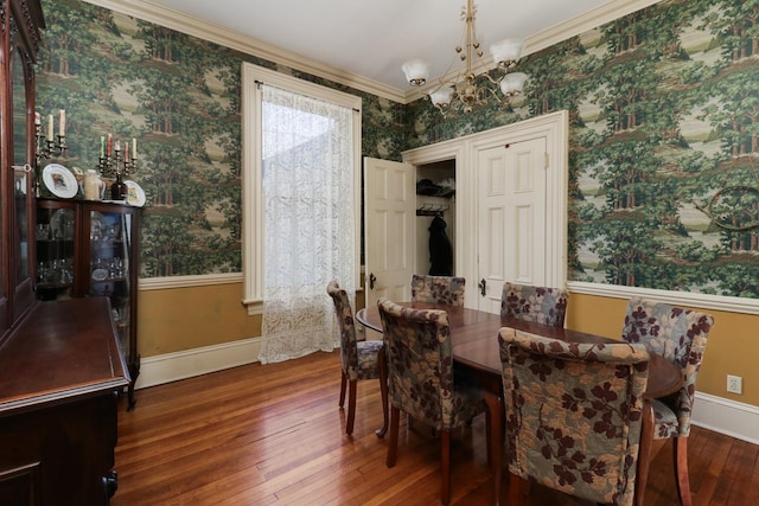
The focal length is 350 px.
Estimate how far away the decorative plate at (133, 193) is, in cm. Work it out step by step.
Edge pixels: (134, 181), (134, 206)
Physical span ≈ 19.8 cm
Span in the image = 206 - 181 = 25 px
Distance from the camera = focal length × physical span / span in the image = 350 × 19.8 / 25 = 277.2 cm
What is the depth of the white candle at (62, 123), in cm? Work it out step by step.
Edge pixels: (62, 109), (61, 137)
Physical span ≈ 17.8 cm
Span in the image = √((62 - 61)² + (137 - 109)²) = 28 px
Distance from the camera = focal length × physical span / span in the image = 350 × 17.8 / 28 = 222.5 cm
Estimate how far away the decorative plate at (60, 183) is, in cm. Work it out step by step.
Edge pixels: (42, 181), (77, 181)
Physical span ≈ 24.6 cm
Span in the image = 77 - 42 = 35 px
Distance from the camera = focal length × physical span / span in the image = 350 × 24.6 / 35 = 246.0 cm
